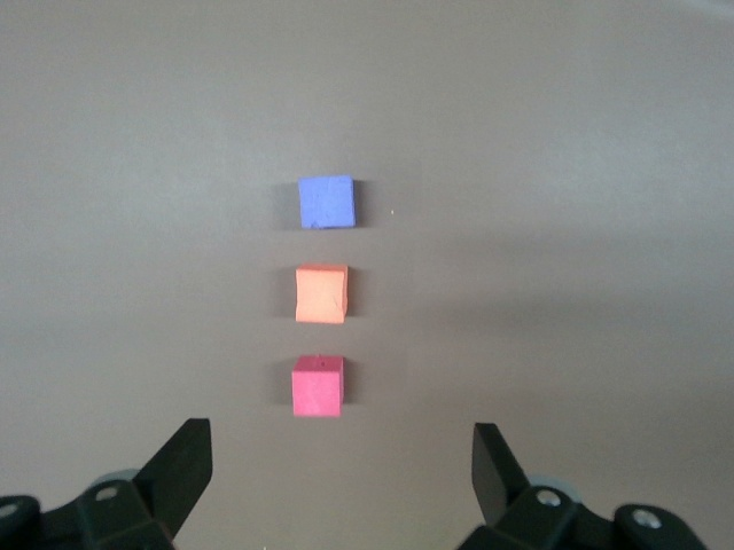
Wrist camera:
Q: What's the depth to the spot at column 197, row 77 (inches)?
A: 21.8
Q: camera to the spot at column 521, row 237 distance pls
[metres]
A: 0.582
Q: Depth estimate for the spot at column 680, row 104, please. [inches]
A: 21.8
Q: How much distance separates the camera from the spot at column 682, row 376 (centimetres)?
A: 60.8
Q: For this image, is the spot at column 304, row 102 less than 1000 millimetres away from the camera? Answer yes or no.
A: yes
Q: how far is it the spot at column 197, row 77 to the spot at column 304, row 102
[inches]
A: 5.4
